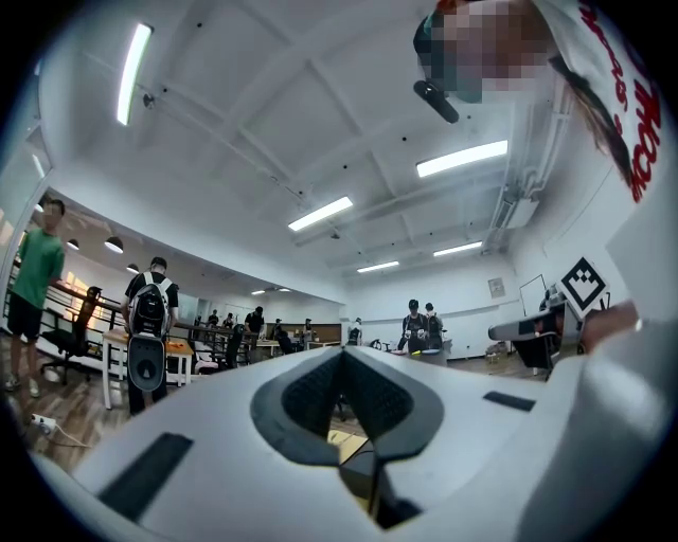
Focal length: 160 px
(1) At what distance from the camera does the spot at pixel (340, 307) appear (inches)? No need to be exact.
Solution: 233 in.
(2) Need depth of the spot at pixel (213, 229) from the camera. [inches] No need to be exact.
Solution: 98 in.
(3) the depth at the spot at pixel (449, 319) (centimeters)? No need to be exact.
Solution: 394 cm.
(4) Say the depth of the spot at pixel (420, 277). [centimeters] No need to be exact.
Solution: 467 cm.
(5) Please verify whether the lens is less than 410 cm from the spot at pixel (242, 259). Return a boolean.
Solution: True
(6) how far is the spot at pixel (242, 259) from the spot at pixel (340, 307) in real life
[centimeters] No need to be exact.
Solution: 395 cm.
